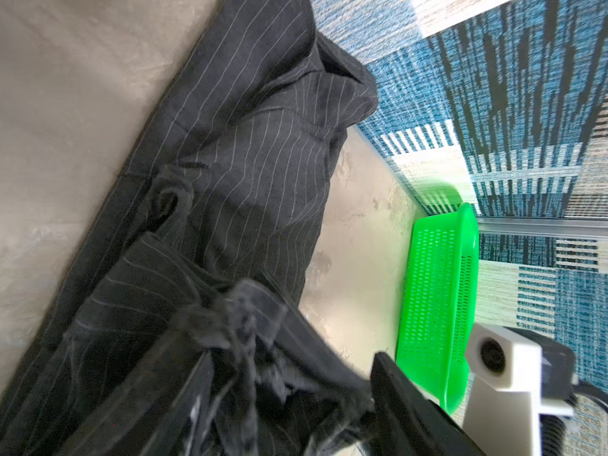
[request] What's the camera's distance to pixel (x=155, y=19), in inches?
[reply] 6.4 in
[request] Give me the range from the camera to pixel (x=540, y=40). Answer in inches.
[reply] 9.8 in
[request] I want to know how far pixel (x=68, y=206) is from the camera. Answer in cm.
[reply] 13.3 cm
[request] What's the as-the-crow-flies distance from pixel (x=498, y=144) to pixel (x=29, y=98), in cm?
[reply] 52.7 cm
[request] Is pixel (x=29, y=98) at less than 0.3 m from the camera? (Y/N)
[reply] Y
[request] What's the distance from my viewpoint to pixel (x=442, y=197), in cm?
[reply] 62.4 cm
